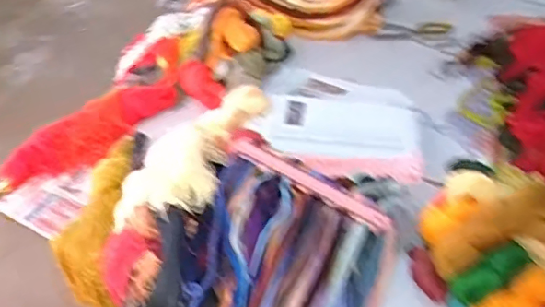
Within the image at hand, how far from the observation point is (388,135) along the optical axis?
102.6cm

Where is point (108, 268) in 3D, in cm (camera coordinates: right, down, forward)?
(-27.3, 19.1, 83.7)

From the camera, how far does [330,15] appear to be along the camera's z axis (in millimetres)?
1269

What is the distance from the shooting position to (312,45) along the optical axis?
52.08 inches

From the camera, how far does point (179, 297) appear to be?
0.81 metres

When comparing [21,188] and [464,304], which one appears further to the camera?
[21,188]

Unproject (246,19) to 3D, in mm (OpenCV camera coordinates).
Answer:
(-60, -298, 1161)

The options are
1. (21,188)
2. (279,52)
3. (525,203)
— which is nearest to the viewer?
(525,203)

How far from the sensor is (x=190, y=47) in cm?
117.3

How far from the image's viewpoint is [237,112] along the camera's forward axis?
42.58 inches

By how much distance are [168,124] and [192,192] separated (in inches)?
9.65

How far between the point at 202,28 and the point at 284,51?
19.8cm

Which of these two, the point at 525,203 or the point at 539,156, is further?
the point at 539,156

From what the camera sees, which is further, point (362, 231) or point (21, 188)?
point (21, 188)

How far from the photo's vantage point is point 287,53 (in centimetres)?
123.5

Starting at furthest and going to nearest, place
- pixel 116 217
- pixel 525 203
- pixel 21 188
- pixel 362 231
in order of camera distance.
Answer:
pixel 21 188
pixel 116 217
pixel 362 231
pixel 525 203

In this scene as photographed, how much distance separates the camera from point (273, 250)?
80.1 centimetres

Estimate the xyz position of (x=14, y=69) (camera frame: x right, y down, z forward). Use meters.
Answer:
(-1.224, -0.398, 2.378)

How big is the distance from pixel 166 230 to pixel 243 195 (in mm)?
143

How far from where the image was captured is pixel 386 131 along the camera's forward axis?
103.5 cm

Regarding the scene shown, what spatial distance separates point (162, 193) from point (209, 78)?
0.35 meters

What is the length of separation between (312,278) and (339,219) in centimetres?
10.8

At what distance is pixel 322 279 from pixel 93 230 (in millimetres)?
412
